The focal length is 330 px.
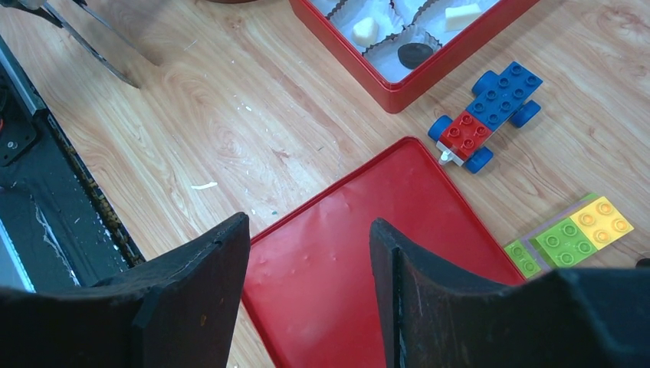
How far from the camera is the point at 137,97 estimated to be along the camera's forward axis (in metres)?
0.436

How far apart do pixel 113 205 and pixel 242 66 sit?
23.8 cm

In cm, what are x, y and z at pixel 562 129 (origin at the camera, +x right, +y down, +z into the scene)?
(23.7, -5.2, 32.1)

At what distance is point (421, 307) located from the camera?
2.70 inches

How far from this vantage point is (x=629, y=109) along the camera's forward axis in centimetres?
31.3

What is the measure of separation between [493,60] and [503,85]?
0.074 m

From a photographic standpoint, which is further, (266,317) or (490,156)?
(266,317)

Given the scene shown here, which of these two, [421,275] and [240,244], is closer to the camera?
[421,275]

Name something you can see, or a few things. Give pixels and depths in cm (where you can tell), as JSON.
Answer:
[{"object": "red lid", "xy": [368, 261]}, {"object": "box", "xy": [384, 90], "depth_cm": 31.5}]

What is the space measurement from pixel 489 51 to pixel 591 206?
187 mm

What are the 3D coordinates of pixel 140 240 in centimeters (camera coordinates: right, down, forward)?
(-21.8, 7.0, 39.3)

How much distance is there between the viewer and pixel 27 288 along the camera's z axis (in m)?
0.409

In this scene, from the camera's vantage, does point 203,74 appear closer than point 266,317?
No

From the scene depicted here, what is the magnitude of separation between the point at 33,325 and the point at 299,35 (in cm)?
41.2

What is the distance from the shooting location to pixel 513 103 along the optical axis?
0.291m

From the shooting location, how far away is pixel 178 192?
0.396m

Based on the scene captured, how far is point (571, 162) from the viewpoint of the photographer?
0.314m

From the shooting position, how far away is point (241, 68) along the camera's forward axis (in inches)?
16.21
